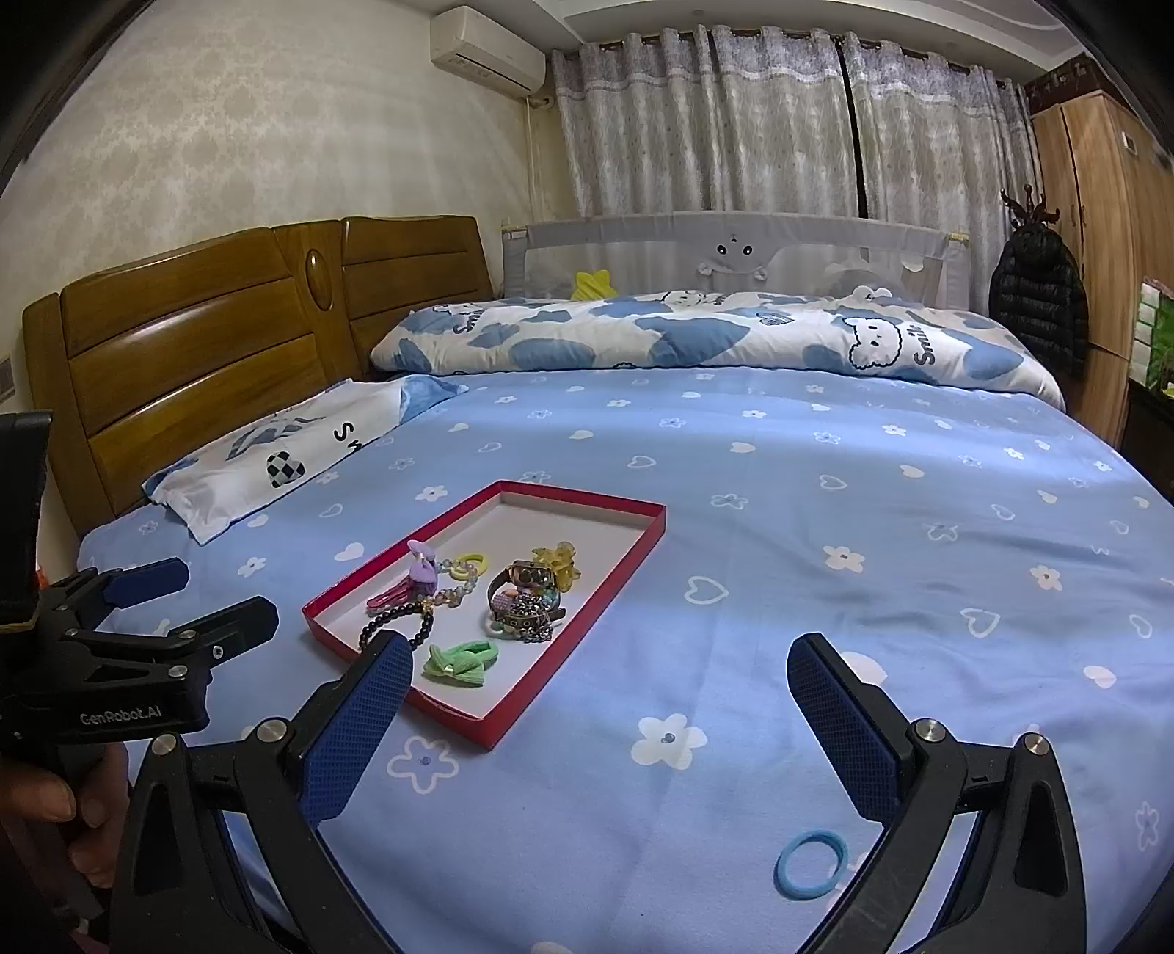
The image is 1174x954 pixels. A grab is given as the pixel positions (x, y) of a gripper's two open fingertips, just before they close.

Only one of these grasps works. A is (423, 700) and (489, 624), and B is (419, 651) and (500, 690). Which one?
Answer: B

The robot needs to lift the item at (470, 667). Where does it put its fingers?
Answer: [[415, 647], [519, 676]]

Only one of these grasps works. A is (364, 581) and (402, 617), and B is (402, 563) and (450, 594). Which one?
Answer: B

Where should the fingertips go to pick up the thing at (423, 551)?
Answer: [[401, 567], [444, 592]]

